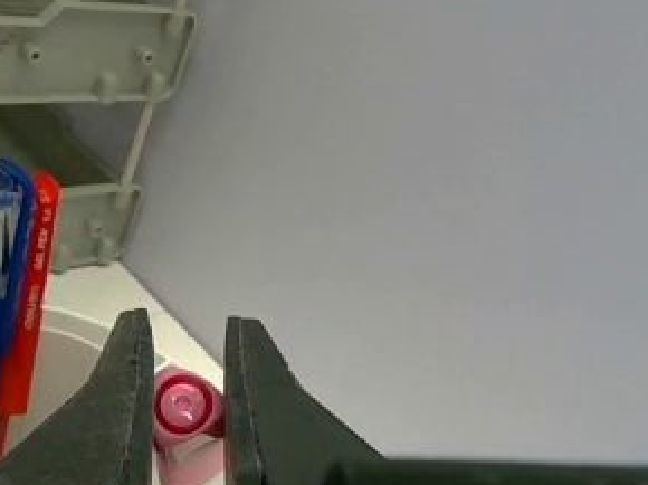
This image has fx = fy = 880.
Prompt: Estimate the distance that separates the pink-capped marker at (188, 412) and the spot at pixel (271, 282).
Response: The distance is about 30.8 cm.

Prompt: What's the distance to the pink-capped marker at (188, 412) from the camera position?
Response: Roughly 12.3 cm from the viewpoint.

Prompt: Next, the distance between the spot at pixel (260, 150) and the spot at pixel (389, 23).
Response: roughly 9.2 cm

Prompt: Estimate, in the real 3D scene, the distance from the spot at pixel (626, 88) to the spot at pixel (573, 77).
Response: About 1.9 cm.

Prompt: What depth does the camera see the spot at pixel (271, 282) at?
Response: Approximately 43.1 cm.

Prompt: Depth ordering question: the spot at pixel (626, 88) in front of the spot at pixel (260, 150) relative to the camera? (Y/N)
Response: Y.

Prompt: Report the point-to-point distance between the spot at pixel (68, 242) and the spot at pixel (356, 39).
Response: Close to 19.2 cm.

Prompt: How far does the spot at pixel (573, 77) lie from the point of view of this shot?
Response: The camera is 33.0 cm from the spot at pixel (573, 77).

